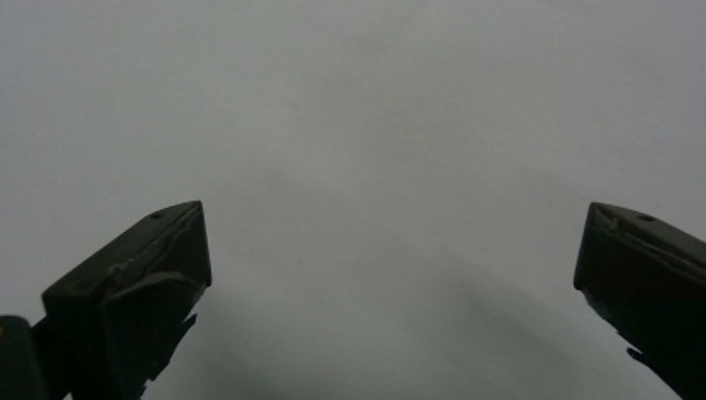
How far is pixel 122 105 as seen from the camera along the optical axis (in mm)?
173

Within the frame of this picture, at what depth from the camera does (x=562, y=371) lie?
0.12 m

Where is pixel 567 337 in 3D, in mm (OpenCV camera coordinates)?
(71, 46, 123)

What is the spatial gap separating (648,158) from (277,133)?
148mm

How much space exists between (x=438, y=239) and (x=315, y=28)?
0.12 m

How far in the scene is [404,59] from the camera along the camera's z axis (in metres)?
0.17

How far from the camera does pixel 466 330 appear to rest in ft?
0.41

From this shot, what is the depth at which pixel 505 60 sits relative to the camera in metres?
0.16

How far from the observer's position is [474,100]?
158 millimetres

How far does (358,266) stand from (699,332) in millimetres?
94

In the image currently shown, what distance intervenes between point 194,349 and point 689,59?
0.752 ft

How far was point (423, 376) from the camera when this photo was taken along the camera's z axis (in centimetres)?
12.2

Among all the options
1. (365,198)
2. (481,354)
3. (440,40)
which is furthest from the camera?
(440,40)

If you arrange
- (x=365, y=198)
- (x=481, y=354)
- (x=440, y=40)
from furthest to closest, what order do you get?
(x=440, y=40)
(x=365, y=198)
(x=481, y=354)

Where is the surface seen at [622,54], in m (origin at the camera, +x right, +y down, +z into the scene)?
(0.117, -0.063, 0.160)

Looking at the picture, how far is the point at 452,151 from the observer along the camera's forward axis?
0.492ft

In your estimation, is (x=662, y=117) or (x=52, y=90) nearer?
(x=662, y=117)

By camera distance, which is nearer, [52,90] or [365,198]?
[365,198]

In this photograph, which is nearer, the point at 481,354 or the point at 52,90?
the point at 481,354

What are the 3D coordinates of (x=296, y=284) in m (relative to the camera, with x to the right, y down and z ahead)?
(-0.021, 0.031, 0.137)

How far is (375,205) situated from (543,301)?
68 millimetres

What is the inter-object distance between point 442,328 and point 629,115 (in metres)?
0.12

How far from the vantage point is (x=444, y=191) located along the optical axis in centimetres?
14.4
